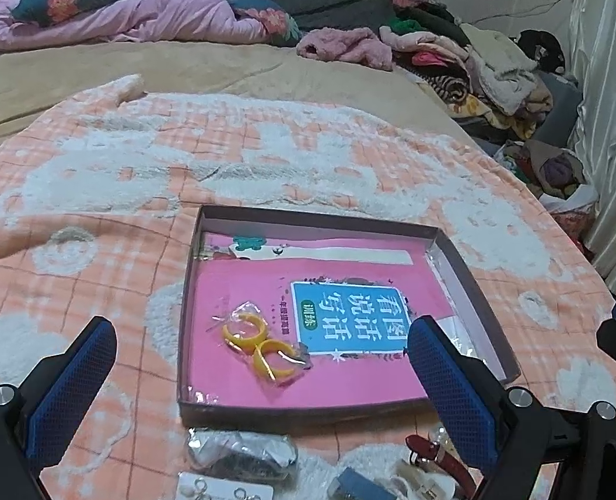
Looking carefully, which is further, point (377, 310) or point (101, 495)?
point (377, 310)

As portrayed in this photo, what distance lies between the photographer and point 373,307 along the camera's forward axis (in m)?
0.364

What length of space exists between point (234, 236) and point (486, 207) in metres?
0.485

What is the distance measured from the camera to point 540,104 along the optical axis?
1.495 meters

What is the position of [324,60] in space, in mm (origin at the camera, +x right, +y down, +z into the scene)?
(85, -748, 1292)

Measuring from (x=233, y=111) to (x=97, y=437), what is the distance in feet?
2.104

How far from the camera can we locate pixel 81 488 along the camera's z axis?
0.170 metres

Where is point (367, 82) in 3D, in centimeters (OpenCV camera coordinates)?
(22.1, -57.7, 114.9)

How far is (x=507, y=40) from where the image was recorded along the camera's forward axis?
1.582 m

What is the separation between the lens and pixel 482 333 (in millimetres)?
353

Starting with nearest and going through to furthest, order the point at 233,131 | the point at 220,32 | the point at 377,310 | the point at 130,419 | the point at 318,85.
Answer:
1. the point at 130,419
2. the point at 377,310
3. the point at 233,131
4. the point at 318,85
5. the point at 220,32

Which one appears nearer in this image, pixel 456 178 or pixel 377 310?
pixel 377 310

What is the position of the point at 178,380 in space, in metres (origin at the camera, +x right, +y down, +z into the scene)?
(-0.084, 0.090, 0.220)

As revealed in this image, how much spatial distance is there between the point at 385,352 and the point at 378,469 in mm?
113

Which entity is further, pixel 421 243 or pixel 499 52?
pixel 499 52

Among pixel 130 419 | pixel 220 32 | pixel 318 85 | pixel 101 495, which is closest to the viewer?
pixel 101 495

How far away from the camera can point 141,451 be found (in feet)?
0.679

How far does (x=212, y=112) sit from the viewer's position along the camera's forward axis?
65.3 centimetres

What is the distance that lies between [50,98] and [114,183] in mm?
455

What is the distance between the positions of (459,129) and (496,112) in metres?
0.842

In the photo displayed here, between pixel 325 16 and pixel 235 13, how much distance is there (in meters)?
0.666

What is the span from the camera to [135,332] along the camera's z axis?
0.912 ft

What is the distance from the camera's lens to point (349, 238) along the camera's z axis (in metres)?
0.434
